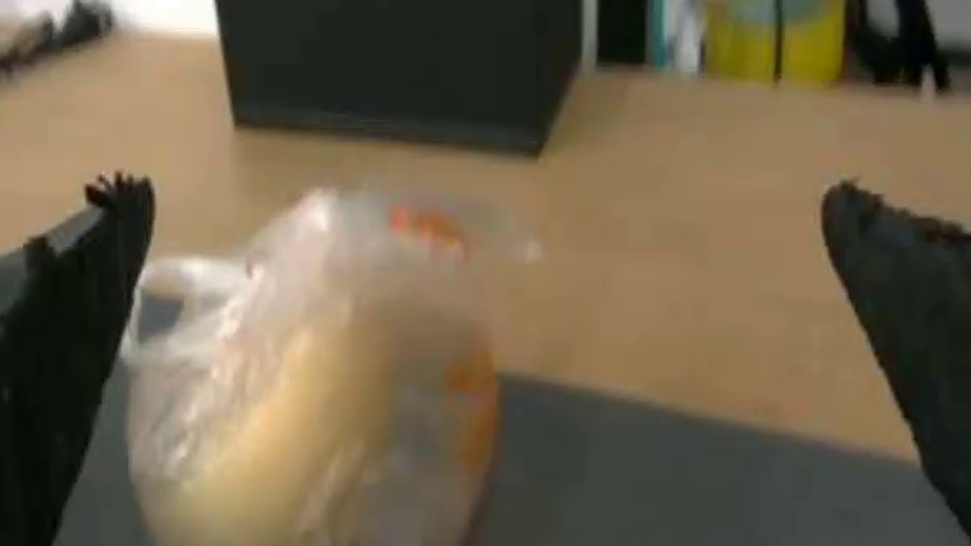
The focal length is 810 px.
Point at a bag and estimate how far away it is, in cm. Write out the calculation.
Location: (319, 430)
Endpoints: (129, 404), (489, 470)
Size in the image = √((489 - 129)² + (470 - 404)²) = 366 px
Actual size ≈ 10.6 cm
Distance = focal length · actual size / size in the image = 810 · 10.6 / 366 = 23.5 cm
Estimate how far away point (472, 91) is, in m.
0.442
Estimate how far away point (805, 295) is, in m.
0.336
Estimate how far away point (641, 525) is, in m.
0.261
